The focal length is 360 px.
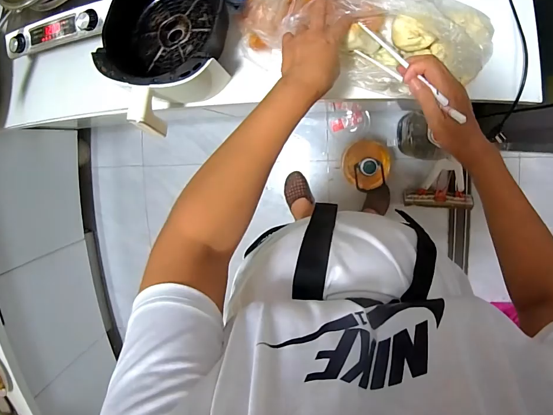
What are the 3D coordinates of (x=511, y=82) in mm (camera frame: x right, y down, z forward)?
(412, -219, 518)

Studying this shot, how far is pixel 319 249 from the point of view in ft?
1.268

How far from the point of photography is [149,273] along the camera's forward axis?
32.5 cm

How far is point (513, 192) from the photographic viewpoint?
1.166ft

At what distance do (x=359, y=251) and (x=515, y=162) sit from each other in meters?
1.286

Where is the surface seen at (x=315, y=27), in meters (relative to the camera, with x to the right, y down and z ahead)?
(0.044, -0.238, 0.439)

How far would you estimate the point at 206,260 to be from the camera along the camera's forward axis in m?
0.341

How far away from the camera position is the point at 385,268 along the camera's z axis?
0.355 metres

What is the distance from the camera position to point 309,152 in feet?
4.464

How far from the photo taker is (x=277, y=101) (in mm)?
395

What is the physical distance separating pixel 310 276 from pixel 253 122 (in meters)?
0.174

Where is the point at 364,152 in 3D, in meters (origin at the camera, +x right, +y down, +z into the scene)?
(0.278, -0.175, 1.125)

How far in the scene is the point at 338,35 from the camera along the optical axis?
440mm

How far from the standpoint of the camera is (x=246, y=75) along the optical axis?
59.4cm
